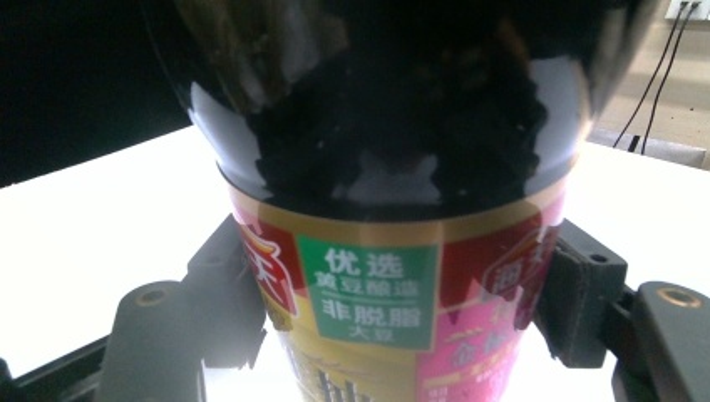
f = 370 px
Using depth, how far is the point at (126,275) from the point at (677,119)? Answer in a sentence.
They're about 1410 millimetres apart.
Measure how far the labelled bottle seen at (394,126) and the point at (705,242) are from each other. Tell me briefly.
roughly 266 millimetres
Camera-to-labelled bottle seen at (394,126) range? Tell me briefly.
Depth: 30 millimetres.
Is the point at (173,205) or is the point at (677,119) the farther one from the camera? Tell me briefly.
The point at (677,119), by depth.
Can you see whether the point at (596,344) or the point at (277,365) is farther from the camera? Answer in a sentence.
It's the point at (277,365).
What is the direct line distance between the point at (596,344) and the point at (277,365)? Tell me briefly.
Around 138 millimetres, point to point.
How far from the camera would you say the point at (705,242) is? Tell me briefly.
About 206 millimetres from the camera.
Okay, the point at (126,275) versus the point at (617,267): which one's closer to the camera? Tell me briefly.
The point at (617,267), I think.
